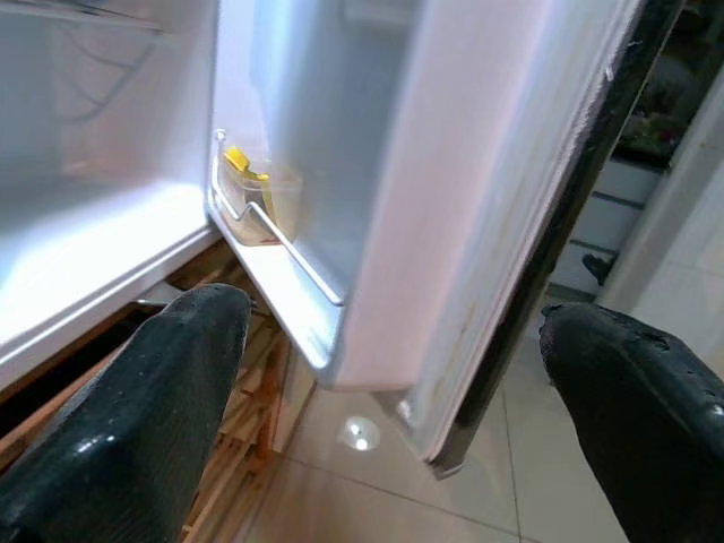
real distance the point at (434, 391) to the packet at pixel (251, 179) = 28.6 cm.
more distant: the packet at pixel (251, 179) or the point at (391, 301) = The packet at pixel (251, 179).
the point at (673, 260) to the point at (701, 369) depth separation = 99.6 cm.
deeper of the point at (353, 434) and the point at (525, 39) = The point at (353, 434).
